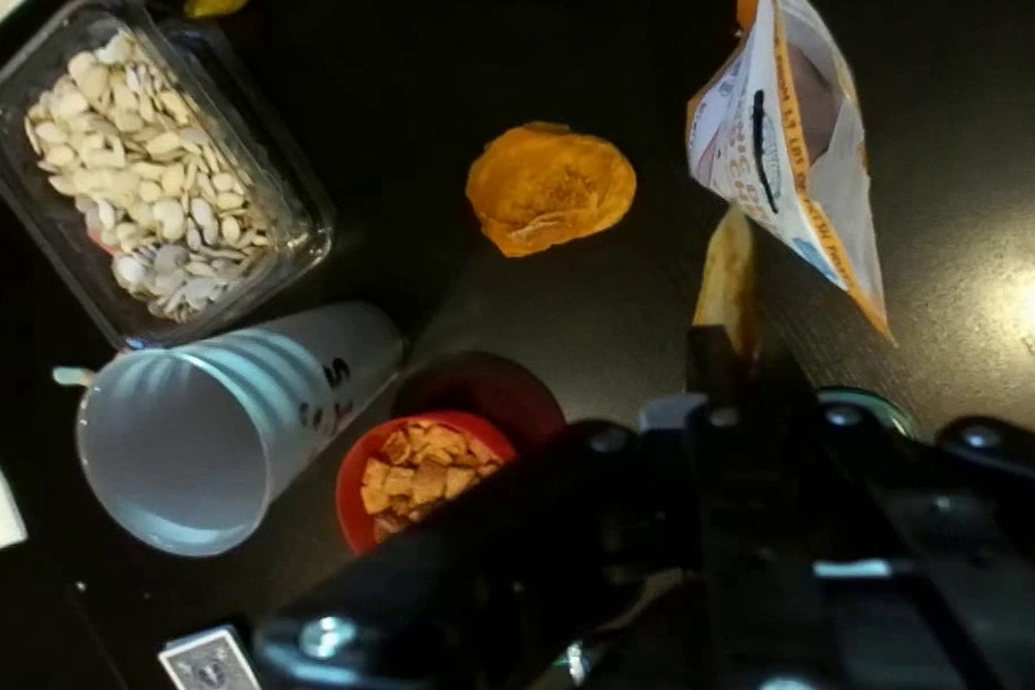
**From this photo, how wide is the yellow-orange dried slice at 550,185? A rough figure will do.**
about 4 in

